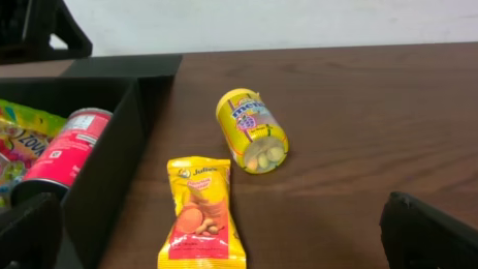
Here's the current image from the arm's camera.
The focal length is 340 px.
Compared with the fingertips, the yellow canister at (255,135) sits off to the side by 0.034 metres to the right.
In the tool frame, the yellow peanut-butter packet at (202,248) is offset from the fingertips by 0.011 metres to the left, 0.136 metres down and 0.107 metres forward.
The forward distance from the fingertips along the tool axis to the small red cylindrical can at (51,175) is 0.136 metres.
